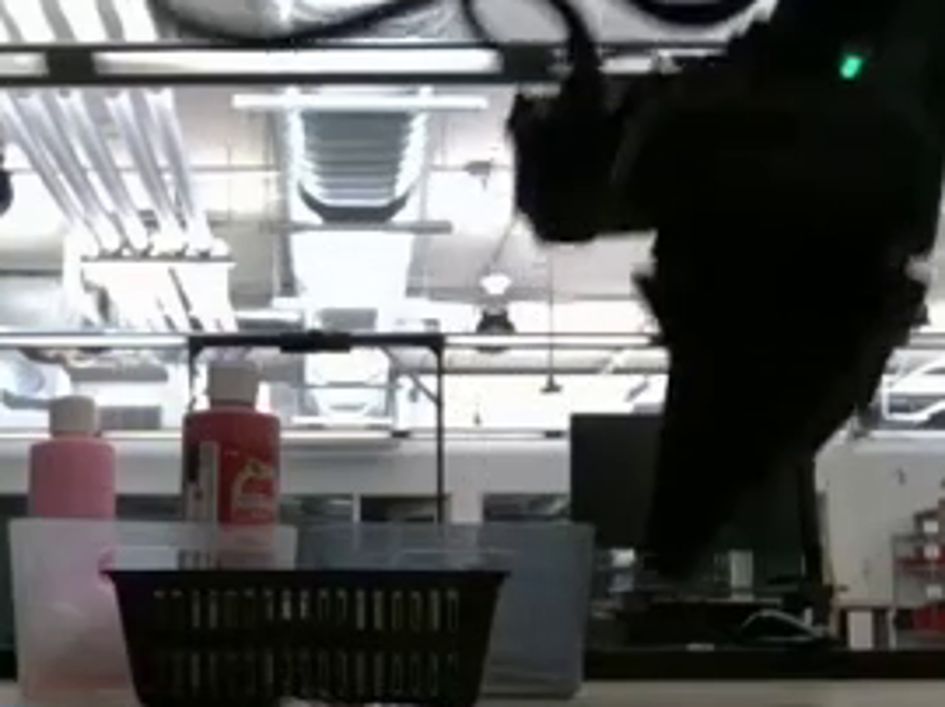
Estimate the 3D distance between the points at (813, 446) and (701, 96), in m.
0.126
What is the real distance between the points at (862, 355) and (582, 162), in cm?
9.3
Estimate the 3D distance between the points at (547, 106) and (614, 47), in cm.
2.8
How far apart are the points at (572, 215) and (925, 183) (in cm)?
12.7
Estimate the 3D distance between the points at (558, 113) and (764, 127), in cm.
7.9
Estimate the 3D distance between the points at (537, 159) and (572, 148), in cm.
1.5
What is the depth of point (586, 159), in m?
0.308
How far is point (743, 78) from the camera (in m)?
0.294
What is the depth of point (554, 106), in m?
0.295
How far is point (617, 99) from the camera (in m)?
0.307
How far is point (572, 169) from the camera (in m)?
0.310
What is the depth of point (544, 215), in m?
0.334
